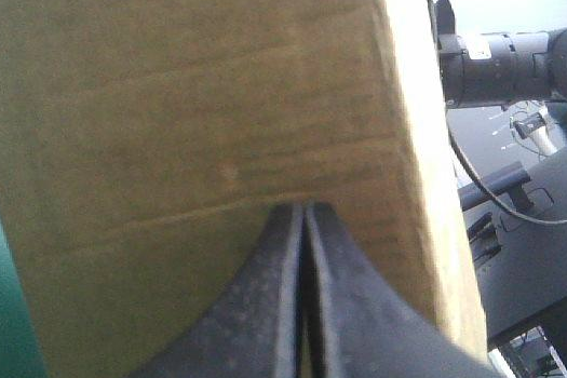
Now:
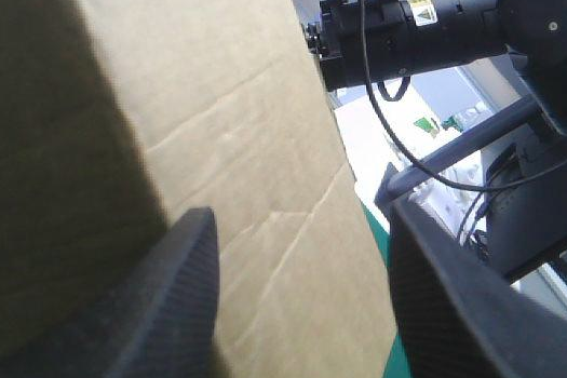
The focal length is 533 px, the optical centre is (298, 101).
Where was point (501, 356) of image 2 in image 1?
on the gripper
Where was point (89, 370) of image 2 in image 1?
on the gripper
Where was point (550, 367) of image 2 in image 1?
on the gripper
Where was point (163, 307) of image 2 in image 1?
on the gripper
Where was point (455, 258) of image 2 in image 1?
on the gripper
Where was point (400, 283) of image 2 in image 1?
on the gripper
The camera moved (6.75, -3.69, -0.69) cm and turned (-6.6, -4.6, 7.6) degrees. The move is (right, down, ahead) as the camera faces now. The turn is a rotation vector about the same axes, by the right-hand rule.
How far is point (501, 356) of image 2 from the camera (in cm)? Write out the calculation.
Same point in image 1: it moves with the camera, so can't triangulate
Estimated depth ~ 6.3 cm
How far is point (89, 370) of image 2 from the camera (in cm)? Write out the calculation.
Same point in image 1: it moves with the camera, so can't triangulate
Estimated depth ~ 6.2 cm
